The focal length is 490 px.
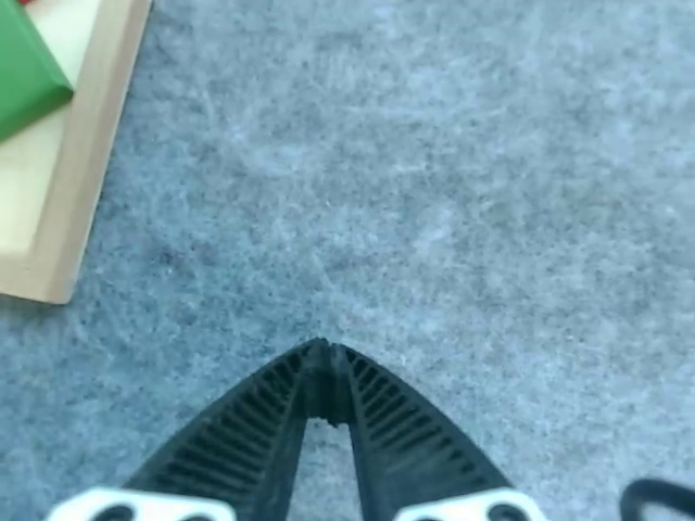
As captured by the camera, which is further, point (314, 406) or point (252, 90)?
point (252, 90)

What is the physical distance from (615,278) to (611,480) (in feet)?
0.170

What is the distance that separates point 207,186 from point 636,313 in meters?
0.122

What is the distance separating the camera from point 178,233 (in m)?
0.138

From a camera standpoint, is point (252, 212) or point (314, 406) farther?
point (252, 212)

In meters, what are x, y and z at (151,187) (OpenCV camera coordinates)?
(-0.059, -0.021, 0.140)

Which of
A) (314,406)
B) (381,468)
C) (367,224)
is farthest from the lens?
(367,224)

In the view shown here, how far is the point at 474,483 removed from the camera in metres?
0.082

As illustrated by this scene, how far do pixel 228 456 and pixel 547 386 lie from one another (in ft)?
0.275

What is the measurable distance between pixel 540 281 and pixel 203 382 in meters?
0.095

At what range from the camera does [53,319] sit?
0.447ft

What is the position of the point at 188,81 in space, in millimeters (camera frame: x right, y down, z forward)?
(-50, -52, 144)

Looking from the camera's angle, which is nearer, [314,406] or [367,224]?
[314,406]

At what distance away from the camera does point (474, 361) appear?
0.130 meters

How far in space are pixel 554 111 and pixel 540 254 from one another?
40mm

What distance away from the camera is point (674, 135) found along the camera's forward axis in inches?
5.25

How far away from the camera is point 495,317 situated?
131 mm

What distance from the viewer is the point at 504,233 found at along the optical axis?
0.133 metres

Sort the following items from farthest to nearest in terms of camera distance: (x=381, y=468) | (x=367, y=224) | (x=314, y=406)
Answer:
(x=367, y=224) > (x=314, y=406) > (x=381, y=468)

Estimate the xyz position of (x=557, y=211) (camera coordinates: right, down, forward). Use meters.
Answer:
(0.054, -0.014, 0.133)

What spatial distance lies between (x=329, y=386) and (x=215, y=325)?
1.59 inches

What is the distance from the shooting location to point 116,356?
134 mm

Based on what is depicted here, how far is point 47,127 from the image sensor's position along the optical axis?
14.1 cm
